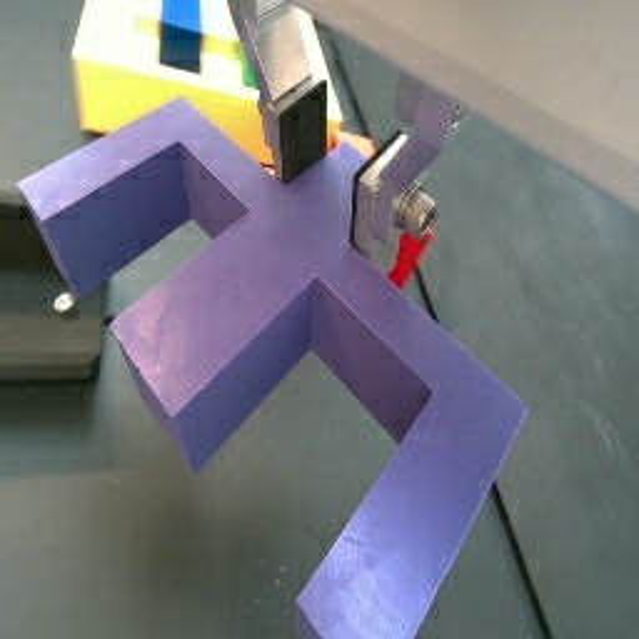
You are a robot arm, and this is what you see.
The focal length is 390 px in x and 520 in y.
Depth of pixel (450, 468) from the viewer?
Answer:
0.096 meters
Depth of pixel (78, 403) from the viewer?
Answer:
0.230 meters
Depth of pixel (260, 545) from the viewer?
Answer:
0.225 meters
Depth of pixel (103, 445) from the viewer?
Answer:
0.224 meters
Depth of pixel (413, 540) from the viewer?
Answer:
0.087 meters
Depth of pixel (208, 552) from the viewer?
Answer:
0.215 meters
